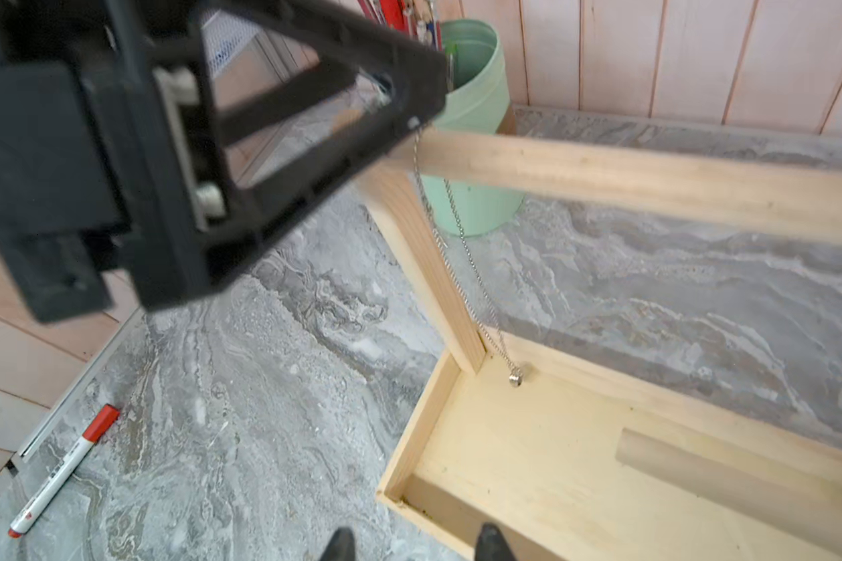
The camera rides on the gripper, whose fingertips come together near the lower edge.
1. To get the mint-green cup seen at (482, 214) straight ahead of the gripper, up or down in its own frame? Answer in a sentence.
In the tool frame, the vertical direction toward the mint-green cup seen at (482, 214) is down.
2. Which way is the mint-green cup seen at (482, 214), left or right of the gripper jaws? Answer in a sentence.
The side of the gripper that the mint-green cup seen at (482, 214) is on is the right.
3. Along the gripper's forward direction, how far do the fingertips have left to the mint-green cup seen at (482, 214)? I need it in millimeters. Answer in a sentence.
The gripper's remaining advance to be level with the mint-green cup seen at (482, 214) is 378 millimeters.
